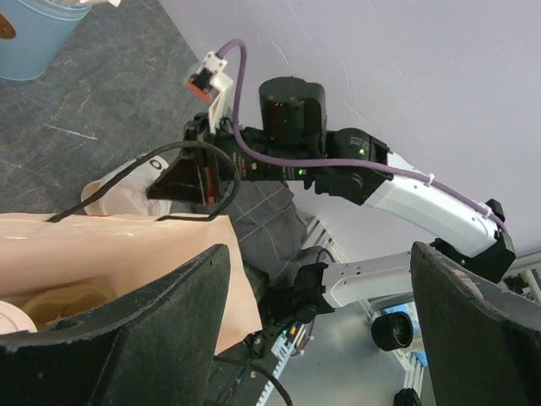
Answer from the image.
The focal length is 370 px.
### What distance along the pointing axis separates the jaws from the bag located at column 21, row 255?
6.7 centimetres

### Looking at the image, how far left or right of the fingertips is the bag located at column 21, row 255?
22.8 centimetres to the left

